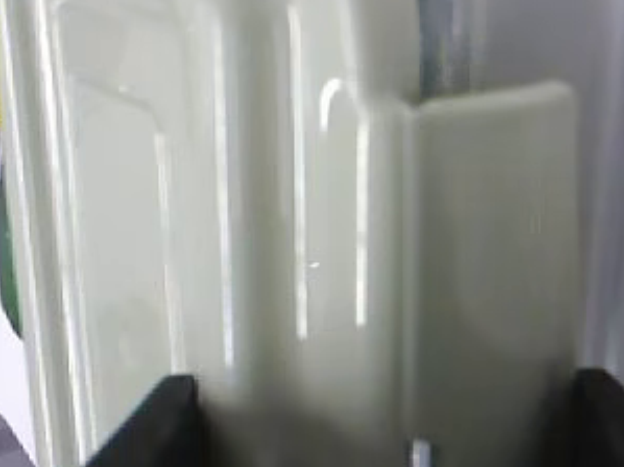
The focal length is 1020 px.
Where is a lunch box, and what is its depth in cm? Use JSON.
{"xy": [261, 180], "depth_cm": 9.8}
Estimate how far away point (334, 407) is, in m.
0.098
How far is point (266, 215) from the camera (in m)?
0.099
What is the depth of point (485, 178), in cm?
9.1
